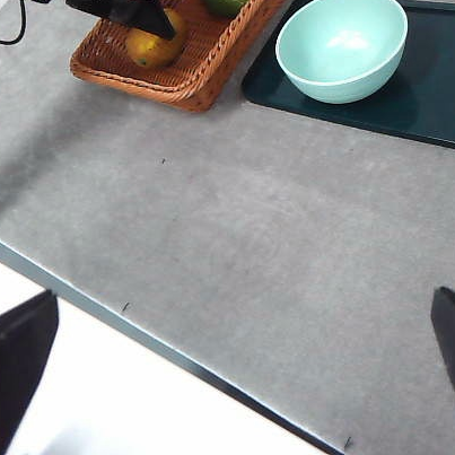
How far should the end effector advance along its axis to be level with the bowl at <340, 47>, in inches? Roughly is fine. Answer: Roughly 17 inches ahead of the tips.
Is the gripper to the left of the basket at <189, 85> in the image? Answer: No
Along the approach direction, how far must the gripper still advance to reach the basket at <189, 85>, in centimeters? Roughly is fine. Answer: 39 centimeters along the approach axis.
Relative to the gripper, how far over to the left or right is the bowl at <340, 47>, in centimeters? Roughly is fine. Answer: It's 10 centimeters to the right.
